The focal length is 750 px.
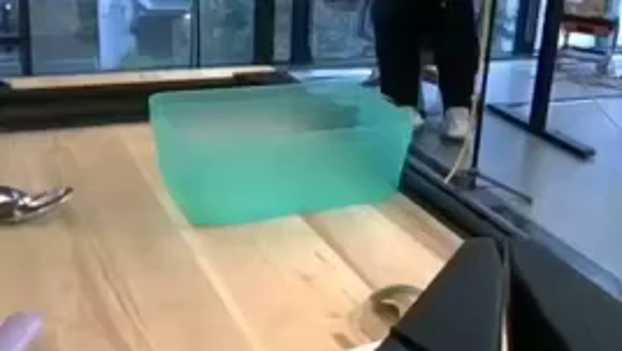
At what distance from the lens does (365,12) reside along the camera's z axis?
3.961m

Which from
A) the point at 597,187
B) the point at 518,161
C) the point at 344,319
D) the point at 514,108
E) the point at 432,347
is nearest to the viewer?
the point at 432,347

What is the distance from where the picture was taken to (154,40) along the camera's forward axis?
369.9 centimetres

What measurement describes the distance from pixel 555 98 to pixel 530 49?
38.0 cm

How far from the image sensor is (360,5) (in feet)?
12.946

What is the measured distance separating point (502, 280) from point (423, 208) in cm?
51.6

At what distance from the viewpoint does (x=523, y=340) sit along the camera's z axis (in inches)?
3.27

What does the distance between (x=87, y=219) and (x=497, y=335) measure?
1.711 feet

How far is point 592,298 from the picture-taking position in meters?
0.079

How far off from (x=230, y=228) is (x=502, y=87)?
11.953 feet

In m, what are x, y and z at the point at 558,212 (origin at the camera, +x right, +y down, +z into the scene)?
(0.910, 0.137, 2.673)

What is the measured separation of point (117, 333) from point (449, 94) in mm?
3101

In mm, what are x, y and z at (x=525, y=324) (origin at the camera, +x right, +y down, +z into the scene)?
(24, 17, 82)

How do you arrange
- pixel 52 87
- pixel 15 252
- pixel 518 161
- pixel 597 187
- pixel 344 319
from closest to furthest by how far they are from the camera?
1. pixel 344 319
2. pixel 15 252
3. pixel 52 87
4. pixel 597 187
5. pixel 518 161

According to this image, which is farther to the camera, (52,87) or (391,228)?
(52,87)

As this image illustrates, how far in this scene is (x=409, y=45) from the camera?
3394mm

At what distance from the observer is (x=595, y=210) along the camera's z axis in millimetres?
2678

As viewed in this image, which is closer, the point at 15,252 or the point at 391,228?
the point at 15,252

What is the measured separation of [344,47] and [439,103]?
0.680 metres

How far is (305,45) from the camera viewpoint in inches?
154.57

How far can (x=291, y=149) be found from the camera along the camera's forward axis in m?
0.559

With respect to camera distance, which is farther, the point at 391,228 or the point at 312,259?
the point at 391,228

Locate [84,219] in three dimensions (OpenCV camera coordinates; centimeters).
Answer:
(-15.6, 3.0, 56.5)
